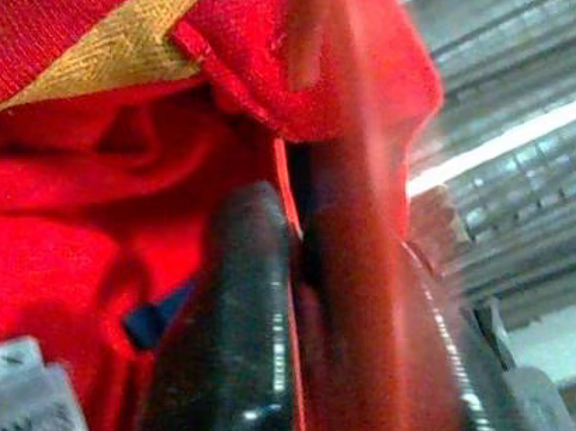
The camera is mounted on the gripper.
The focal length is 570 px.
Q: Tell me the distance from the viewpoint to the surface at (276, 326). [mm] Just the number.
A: 64
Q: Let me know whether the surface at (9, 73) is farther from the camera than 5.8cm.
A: yes
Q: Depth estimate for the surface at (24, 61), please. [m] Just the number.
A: 0.10
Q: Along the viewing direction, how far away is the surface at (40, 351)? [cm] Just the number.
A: 13
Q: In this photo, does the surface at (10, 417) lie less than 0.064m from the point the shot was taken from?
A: no
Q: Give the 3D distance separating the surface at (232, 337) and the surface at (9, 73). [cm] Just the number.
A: 7
